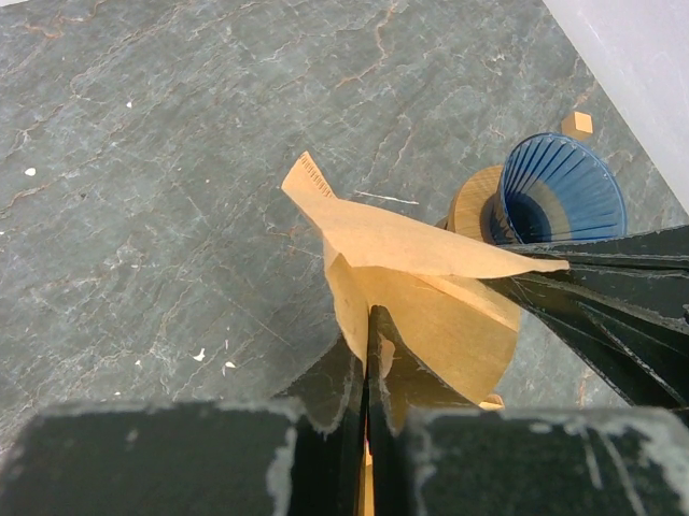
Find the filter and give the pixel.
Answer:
[417,275]

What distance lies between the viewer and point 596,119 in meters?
0.585

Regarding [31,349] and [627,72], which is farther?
[627,72]

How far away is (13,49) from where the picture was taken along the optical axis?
41.4 centimetres

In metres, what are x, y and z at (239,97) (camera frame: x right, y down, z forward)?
(-0.101, -0.156, 0.458)

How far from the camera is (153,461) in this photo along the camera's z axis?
0.032 metres

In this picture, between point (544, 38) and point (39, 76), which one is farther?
point (544, 38)

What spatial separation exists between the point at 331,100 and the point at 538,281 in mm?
381

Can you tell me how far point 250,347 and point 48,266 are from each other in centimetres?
16.9

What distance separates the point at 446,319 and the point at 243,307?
0.271 metres

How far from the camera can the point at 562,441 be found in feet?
0.102

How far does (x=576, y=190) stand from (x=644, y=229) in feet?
1.084

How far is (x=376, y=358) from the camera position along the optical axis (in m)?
0.099

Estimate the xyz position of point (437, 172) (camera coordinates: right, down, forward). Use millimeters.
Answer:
(101, -92, 497)

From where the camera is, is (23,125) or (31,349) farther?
(23,125)

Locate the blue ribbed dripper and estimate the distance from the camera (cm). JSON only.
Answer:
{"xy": [557, 199], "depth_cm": 32.2}

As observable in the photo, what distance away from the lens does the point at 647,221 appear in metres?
0.565

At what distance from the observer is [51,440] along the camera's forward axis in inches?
1.32

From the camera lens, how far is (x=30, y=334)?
36.3cm
